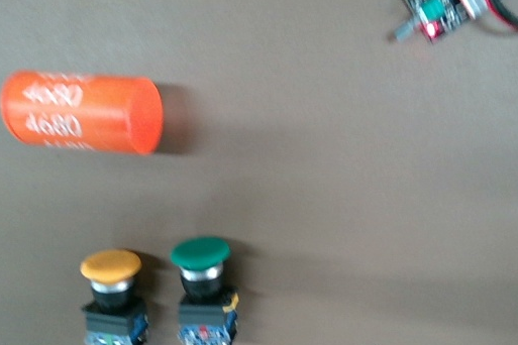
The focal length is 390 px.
Grasp planning: width of the green-capped button @ [200, 253]?
3.8 centimetres
Looking at this photo, what's the depth of the green-capped button @ [200, 253]?
25.3 centimetres
Based on this photo, what's the distance between the green-capped button @ [200, 253] and the cylinder @ [85, 112]?
10.8 centimetres
